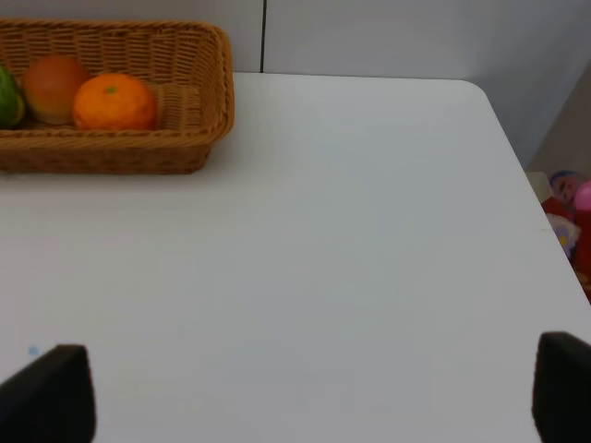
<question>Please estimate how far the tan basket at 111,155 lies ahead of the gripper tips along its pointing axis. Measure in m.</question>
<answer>Still 0.383 m.</answer>
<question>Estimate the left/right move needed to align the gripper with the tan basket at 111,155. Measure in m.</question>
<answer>Looks like 0.166 m to the left.</answer>
